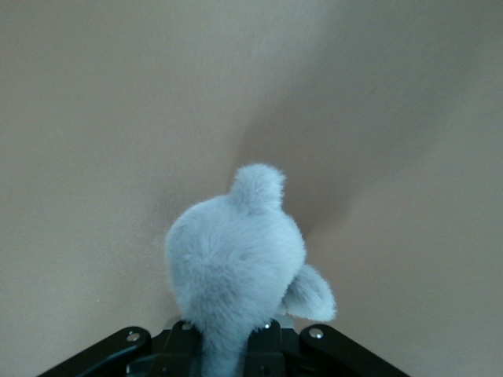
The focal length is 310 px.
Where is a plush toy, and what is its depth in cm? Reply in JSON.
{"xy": [240, 272], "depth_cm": 12.7}
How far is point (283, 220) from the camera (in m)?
0.148
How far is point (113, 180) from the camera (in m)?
0.219
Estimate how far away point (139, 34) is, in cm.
19.8
